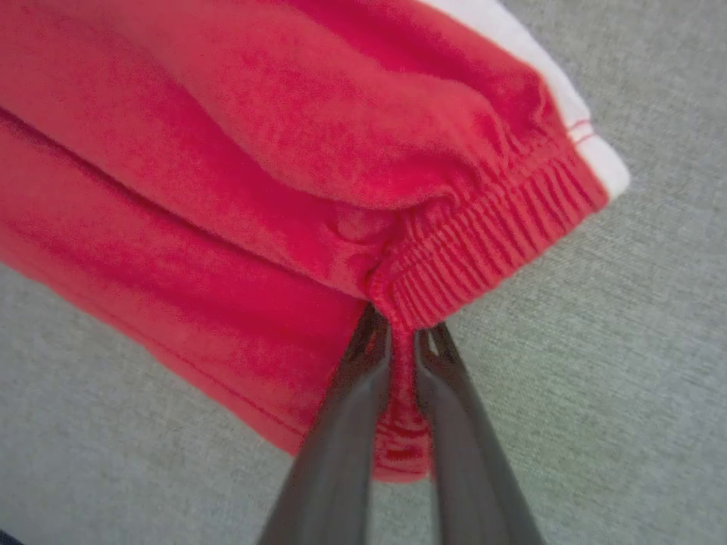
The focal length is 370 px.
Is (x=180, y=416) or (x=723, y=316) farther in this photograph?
(x=180, y=416)

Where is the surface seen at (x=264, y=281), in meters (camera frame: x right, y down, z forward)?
(-0.028, 0.003, 0.109)

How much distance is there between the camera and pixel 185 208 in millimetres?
110

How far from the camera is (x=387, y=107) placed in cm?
9.6

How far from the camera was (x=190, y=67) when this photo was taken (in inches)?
4.10

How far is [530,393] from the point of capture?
10.1 centimetres

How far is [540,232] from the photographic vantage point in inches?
3.59

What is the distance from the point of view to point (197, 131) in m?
0.111

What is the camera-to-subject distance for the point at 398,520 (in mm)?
108

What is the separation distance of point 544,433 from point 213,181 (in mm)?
117

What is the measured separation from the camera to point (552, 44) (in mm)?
99

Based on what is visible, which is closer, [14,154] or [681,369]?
[681,369]

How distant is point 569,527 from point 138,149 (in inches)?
6.52

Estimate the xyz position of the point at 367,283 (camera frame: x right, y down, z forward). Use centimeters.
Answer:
(0.1, 0.3, 9.9)

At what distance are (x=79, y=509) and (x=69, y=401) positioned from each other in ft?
0.125

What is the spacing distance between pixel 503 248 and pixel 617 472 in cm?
7.1

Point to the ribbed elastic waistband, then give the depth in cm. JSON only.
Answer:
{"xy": [478, 250], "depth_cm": 9.3}
